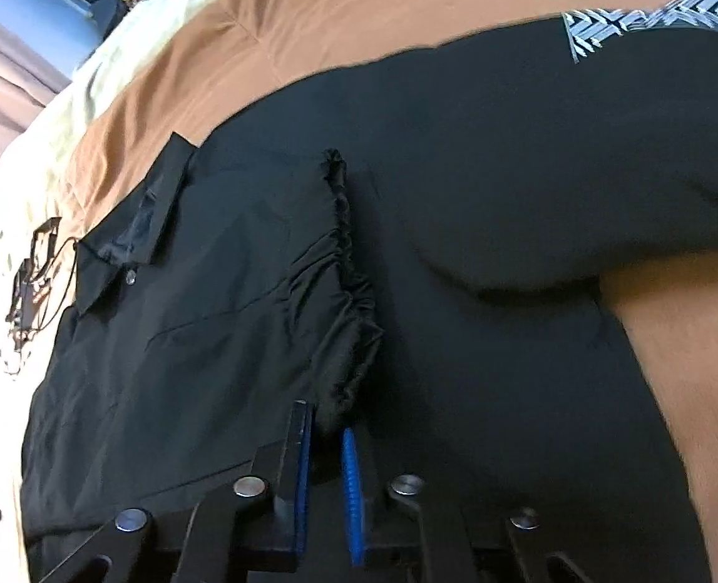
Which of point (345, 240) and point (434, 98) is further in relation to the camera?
point (434, 98)

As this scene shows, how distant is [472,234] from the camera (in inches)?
4.59

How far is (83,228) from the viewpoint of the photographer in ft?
1.608

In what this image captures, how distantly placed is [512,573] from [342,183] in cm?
14.7

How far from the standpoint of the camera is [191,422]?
0.150m

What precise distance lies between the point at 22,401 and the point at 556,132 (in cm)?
72.5

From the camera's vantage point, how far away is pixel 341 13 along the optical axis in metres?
0.304

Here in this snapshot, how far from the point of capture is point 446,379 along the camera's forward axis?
0.365 feet

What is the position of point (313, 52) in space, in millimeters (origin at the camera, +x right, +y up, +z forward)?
(-35, 216, 300)

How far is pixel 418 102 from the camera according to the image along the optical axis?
0.168 metres

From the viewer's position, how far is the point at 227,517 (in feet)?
0.199

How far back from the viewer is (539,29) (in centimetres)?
15.6

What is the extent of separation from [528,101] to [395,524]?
0.425ft

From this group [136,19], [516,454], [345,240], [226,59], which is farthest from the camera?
[136,19]

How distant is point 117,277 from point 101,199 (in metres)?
0.304

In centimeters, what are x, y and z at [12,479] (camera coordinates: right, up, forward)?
(-53.2, -28.8, 36.3)

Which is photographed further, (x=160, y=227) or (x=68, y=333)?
(x=68, y=333)

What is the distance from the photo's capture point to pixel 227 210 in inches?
8.70

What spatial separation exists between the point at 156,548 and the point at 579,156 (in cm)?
13.7

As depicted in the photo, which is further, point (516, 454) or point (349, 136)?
point (349, 136)

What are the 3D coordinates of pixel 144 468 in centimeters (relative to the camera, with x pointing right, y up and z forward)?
(-10.6, -8.8, 15.7)

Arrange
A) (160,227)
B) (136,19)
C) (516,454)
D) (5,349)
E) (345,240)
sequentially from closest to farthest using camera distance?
(516,454) < (345,240) < (160,227) < (5,349) < (136,19)

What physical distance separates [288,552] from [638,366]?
3.84 inches
